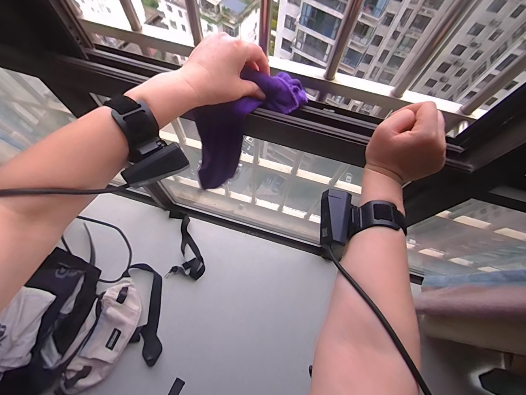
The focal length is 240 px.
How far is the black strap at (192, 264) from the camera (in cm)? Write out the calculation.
Edge pixels: (187, 215), (184, 275)
Physical size ≈ 22.9 cm
Apparent size = sqrt((187 - 184)^2 + (275 - 215)^2) = 60 px
Distance = focal length * physical size / apparent size = 240 * 22.9 / 60 = 91.6 cm
